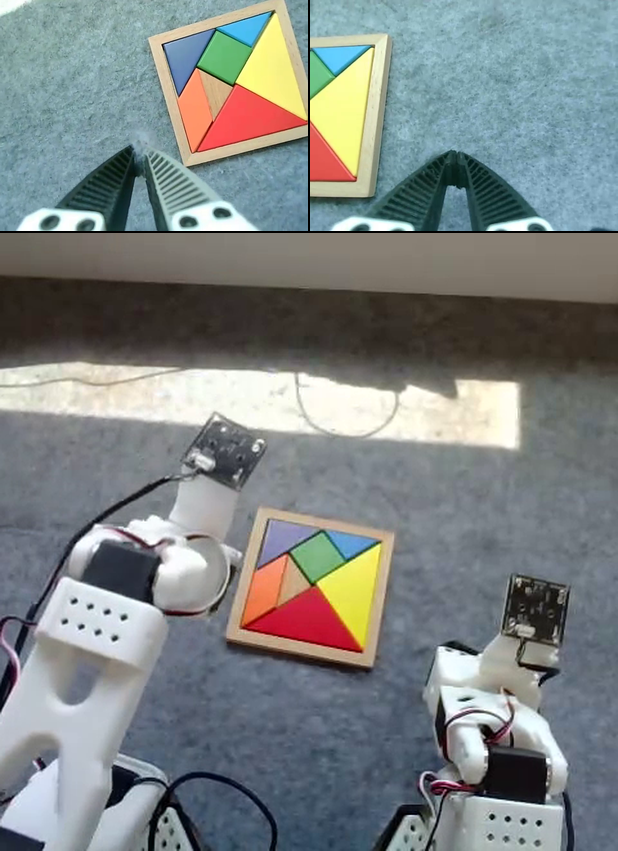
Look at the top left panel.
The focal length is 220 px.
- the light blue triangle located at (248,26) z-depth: 0.185 metres
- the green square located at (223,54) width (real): 0.035 metres
